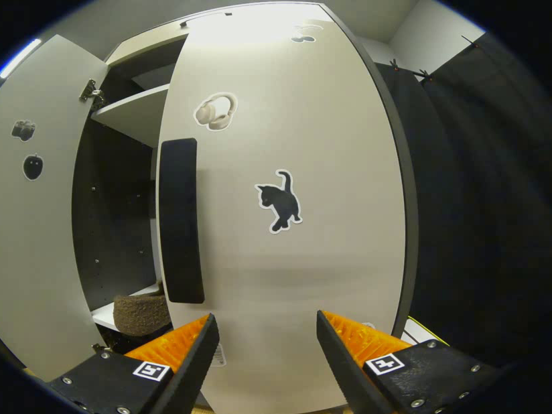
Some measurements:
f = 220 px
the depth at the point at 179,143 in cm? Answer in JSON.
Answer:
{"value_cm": 13.2}
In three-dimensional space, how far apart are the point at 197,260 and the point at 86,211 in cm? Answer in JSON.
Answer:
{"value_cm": 37.5}
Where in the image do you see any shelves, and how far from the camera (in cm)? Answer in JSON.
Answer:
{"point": [132, 112], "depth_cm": 33.3}
